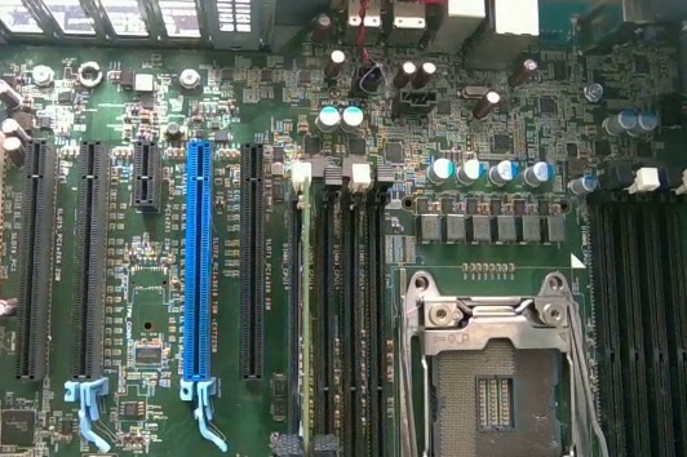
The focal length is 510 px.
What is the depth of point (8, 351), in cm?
19.3
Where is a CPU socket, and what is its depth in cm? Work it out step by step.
Position in the image: (501, 391)
Edge pixels: (399, 403), (593, 405)
Apparent size = sqrt((593 - 399)^2 + (405 - 403)^2) = 194 px
Real size: about 7.9 cm
Depth = focal length * real size / apparent size = 510 * 7.9 / 194 = 20.8 cm
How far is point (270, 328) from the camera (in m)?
0.200
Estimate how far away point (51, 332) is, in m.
0.194
